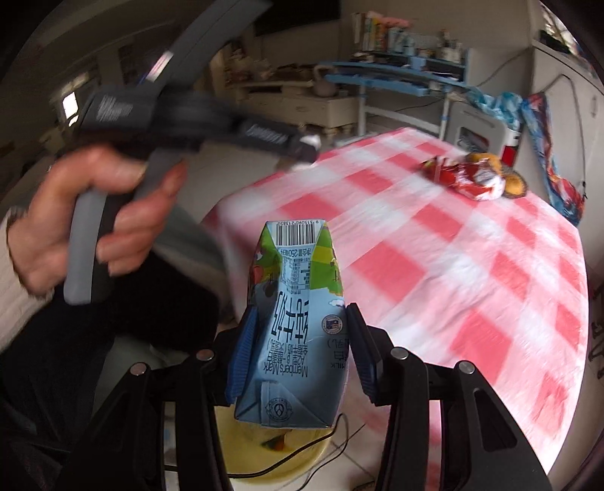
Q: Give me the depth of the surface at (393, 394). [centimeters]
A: 6.5 centimeters.
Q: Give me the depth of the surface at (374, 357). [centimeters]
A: 7.5 centimeters.
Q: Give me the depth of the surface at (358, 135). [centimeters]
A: 147.7 centimeters.
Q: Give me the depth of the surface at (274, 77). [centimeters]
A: 169.0 centimeters.
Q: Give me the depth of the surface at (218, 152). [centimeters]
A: 158.0 centimeters.
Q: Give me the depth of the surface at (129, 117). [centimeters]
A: 6.3 centimeters.
